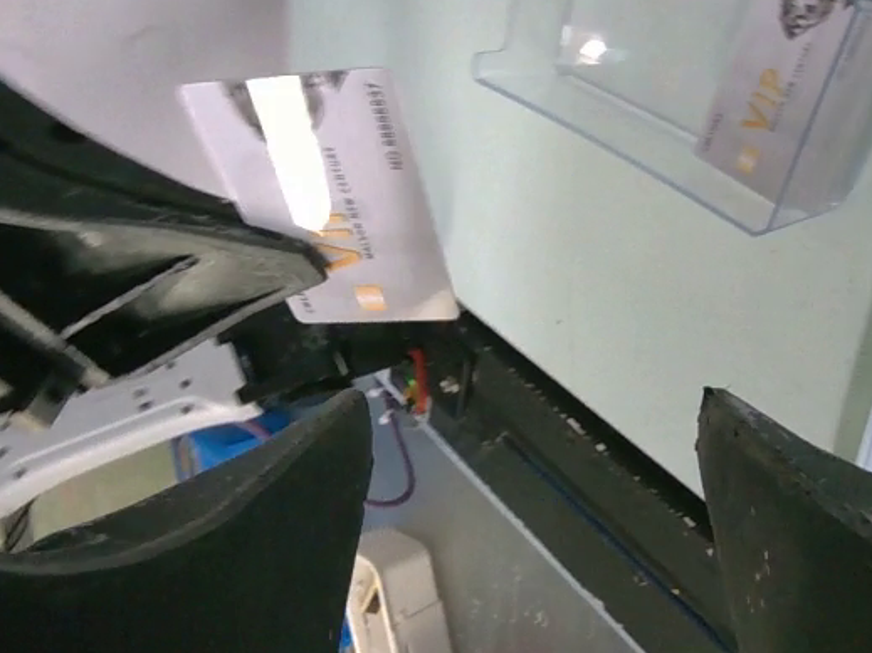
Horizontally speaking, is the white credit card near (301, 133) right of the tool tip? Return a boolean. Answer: False
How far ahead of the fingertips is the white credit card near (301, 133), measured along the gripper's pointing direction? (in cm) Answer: 6.6 cm
